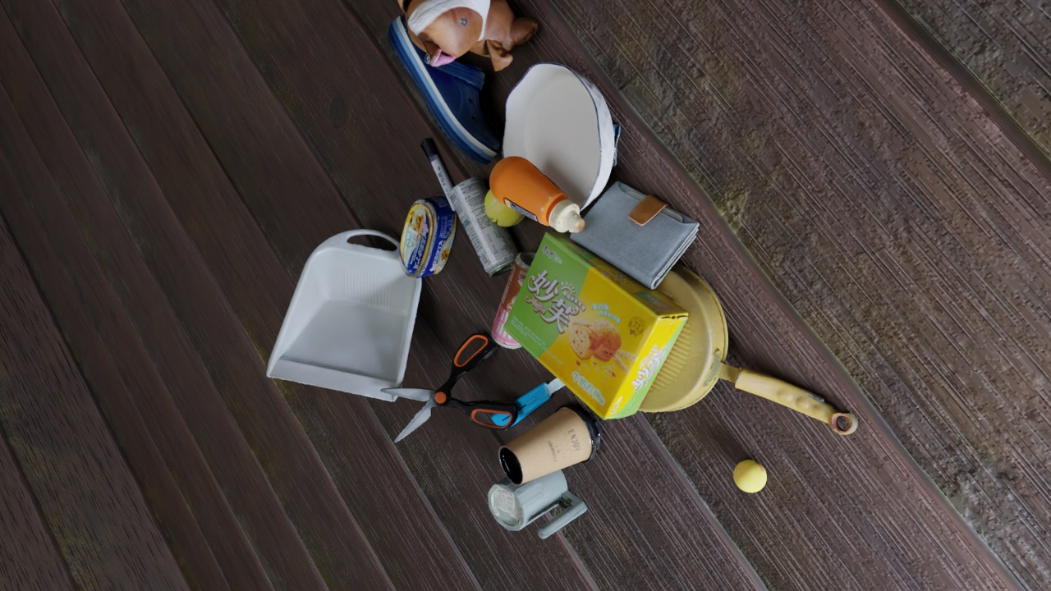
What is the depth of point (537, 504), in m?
1.14
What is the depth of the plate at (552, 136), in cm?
100.0
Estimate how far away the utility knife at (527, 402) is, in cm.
118.8
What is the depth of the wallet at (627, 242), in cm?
94.8
